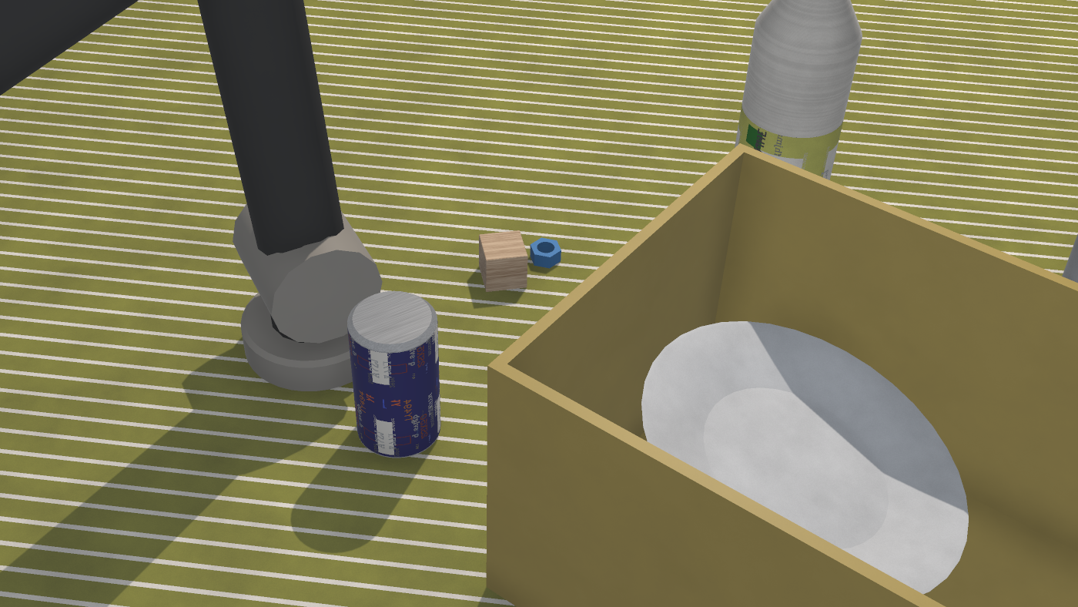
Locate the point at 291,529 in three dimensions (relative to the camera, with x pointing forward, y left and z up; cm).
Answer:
(90.9, 18.2, -16.6)

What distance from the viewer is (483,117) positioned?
4.357ft

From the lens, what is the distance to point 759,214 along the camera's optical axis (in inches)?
36.56

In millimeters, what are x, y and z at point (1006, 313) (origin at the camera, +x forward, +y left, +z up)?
(842, -319, -7)

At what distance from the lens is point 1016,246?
3.901 feet

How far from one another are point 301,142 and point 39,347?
0.337 m

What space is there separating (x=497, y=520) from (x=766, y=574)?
209 mm

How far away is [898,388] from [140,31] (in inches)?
38.22

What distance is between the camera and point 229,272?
1.124m

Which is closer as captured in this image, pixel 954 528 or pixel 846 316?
pixel 954 528

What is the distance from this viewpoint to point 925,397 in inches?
36.40

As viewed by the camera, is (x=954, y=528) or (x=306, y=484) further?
(x=306, y=484)

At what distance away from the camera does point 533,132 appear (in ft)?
4.298

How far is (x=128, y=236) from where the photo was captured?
115.8 centimetres

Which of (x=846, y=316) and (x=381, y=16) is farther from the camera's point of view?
(x=381, y=16)

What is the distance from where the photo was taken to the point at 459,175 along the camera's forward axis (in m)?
1.248

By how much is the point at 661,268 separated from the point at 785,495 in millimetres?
178
